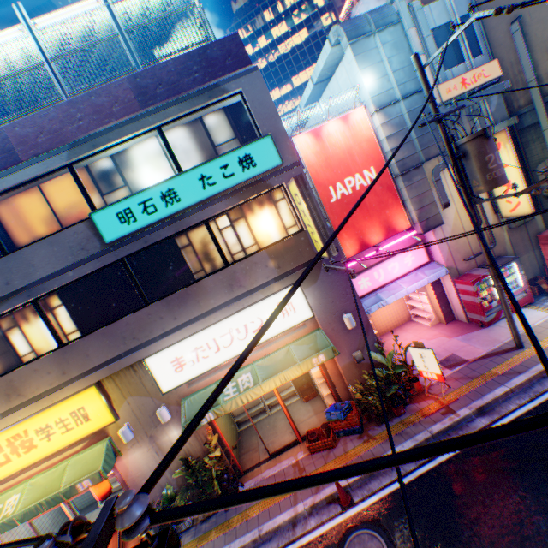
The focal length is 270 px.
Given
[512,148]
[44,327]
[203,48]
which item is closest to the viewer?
[203,48]

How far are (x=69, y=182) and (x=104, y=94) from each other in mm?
2768

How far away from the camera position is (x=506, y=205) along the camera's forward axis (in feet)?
35.9

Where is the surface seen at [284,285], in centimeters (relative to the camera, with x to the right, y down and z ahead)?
(35, 37, 887)

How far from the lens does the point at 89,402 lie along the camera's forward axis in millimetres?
8445

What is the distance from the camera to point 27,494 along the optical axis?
315 inches

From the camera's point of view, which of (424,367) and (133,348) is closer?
(133,348)

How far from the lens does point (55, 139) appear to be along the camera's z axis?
761 centimetres

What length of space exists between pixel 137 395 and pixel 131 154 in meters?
7.59

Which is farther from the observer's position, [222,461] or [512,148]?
[512,148]

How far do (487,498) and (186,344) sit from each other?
843 cm

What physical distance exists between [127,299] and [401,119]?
11.7 m

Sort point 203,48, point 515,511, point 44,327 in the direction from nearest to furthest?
point 515,511
point 203,48
point 44,327

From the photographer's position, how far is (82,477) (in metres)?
7.80

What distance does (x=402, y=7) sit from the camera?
33.1 ft

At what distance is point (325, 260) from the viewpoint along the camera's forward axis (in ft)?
29.5

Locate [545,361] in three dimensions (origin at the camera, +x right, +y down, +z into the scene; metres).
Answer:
(1.72, 0.56, 1.74)

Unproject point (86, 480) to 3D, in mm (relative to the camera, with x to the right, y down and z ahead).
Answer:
(-5316, 5875, 7785)

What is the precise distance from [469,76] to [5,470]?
2103 cm

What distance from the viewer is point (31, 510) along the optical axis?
766 centimetres

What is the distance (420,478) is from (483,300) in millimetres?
7650

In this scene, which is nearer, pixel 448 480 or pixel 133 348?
pixel 448 480

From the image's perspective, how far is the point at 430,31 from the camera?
1075 centimetres
